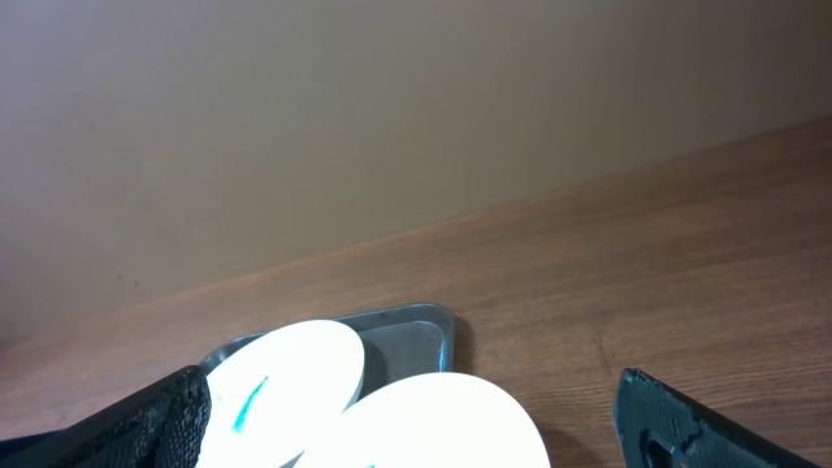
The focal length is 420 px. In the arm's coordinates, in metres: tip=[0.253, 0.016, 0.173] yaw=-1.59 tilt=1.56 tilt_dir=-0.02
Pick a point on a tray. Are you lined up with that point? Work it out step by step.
Tray: pixel (406, 332)
Going straight down, the gripper lands: below the image
Gap right in the image ≈ -0.068 m
Gap up in the image ≈ 0.265 m
Image right, in the arm's axes = (cos(yaw), sin(yaw)) = (cos(-1.59), sin(-1.59)) = (-0.019, -1.000)
Image up, in the arm's axes = (-sin(yaw), cos(yaw)) = (1.000, -0.019)
Move = gap right * image right + gap up * image up = -0.068 * (-0.019, -1.000) + 0.265 * (1.000, -0.019) = (0.266, 0.063) m
Goal = tip + move = (0.253, 0.016) + (0.266, 0.063) = (0.519, 0.079) m
Length of the move = sqrt(0.266^2 + 0.063^2) = 0.273 m
Lined up (within 0.02 m)? 0.273 >= 0.02, so no
